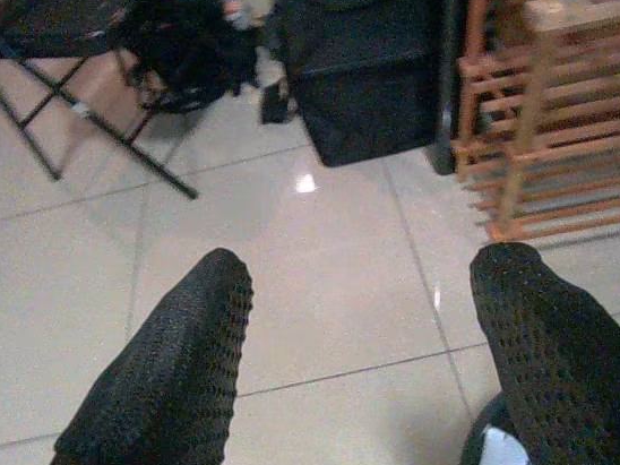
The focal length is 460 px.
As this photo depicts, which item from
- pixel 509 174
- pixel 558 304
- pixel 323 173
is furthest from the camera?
pixel 323 173

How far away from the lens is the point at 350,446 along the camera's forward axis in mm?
645

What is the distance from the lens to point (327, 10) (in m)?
0.920

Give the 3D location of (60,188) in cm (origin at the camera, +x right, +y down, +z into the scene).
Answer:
(-58.0, -10.3, 108.1)

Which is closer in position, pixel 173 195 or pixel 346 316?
pixel 346 316

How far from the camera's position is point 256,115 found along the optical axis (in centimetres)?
113.0

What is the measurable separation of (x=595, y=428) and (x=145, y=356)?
0.061 m

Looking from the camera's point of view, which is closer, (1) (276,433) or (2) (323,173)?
(1) (276,433)

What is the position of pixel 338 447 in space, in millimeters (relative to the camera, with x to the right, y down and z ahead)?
(41, 307, 646)

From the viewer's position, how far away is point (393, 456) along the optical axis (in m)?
0.626

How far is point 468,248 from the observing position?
81.4 cm

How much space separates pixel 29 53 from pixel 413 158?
2.401ft

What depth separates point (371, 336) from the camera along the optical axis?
745 mm

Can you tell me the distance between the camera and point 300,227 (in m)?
0.900

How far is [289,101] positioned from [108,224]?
0.501 metres

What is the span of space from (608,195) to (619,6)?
20.16 inches

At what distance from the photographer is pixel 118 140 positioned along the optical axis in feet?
2.917

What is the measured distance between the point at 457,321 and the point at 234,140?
0.655 m

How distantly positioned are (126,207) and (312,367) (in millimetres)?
558

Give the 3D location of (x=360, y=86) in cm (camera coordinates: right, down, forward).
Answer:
(9.2, -26.6, 83.0)

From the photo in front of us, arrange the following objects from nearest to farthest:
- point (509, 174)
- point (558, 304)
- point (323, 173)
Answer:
1. point (558, 304)
2. point (509, 174)
3. point (323, 173)

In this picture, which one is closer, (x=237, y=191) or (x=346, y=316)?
(x=346, y=316)

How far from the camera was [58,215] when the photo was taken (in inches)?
40.29
